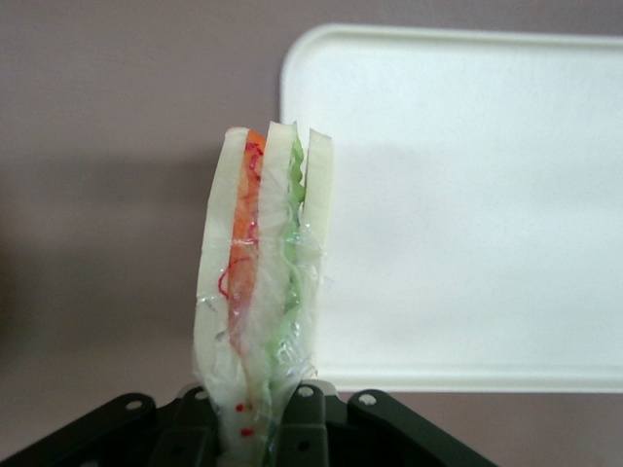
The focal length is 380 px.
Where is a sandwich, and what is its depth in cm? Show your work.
Position in the image: (264, 292)
Opposite edges: (197, 288), (315, 302)
Span in pixels = sqrt((315 - 197)**2 + (302 - 288)**2) = 119 px
Actual span ~ 4.0 cm
Depth = focal length * actual span / span in pixels = 380 * 4.0 / 119 = 12.8 cm
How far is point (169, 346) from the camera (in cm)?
31.4
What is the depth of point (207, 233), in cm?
13.4
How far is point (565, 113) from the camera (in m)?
0.268
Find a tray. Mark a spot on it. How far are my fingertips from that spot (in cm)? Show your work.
Where the fingertips would meet: at (286, 359), depth ~ 16.3 cm
Tray: at (468, 195), depth ~ 28.2 cm
Forward = object depth - fingertip depth = 28.2 - 16.3 = 11.9 cm
Right of the fingertips ~ 12.8 cm
Down from the fingertips ~ -8.5 cm
Total distance = sqrt(forward**2 + right**2 + down**2) = sqrt(11.9**2 + 12.8**2 + (-8.5)**2) = 19.4 cm
